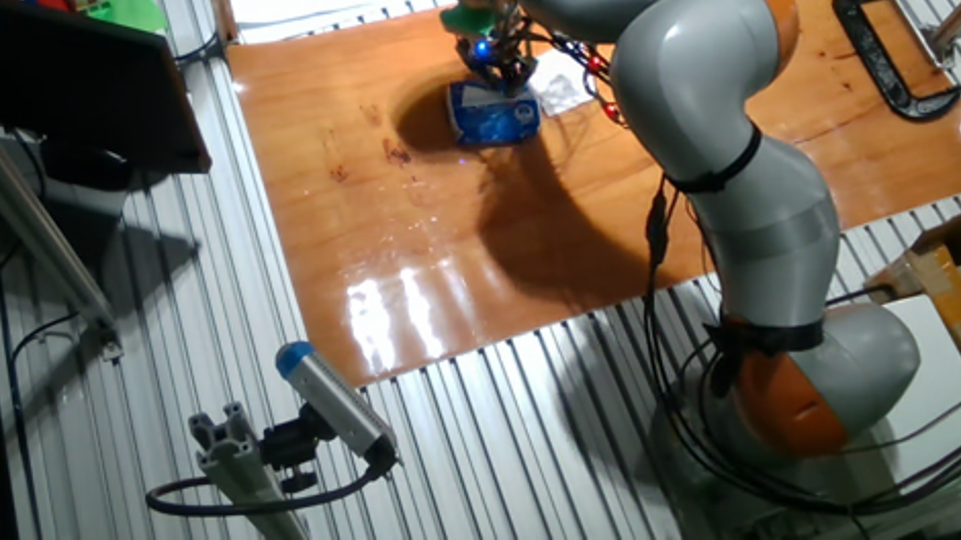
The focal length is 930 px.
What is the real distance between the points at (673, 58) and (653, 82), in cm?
3.0
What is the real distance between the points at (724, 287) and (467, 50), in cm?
63.1
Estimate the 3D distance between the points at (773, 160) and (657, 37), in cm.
17.1
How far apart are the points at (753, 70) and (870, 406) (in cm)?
36.5
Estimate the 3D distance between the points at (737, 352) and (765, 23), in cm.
34.2
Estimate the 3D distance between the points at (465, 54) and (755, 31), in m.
0.634
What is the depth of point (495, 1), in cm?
126.9
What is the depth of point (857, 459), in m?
0.969
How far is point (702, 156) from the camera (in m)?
0.910
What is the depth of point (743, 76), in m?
0.902
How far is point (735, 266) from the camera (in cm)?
96.7
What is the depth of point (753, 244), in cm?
94.3
